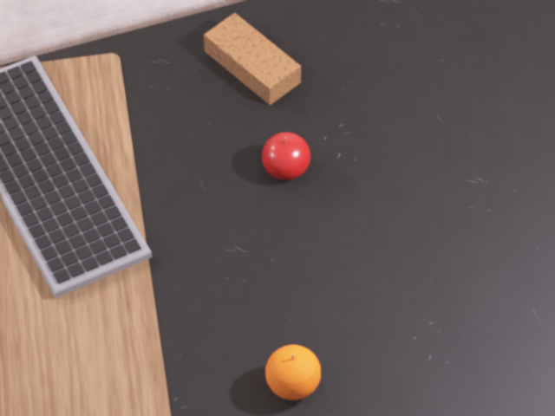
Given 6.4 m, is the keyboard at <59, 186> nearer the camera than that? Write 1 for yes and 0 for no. 1
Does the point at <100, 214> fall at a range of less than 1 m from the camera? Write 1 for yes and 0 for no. 0
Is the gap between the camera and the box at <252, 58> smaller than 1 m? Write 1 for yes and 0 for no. 0
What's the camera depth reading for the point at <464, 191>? 2.66 m
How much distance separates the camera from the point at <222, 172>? 2.68 m
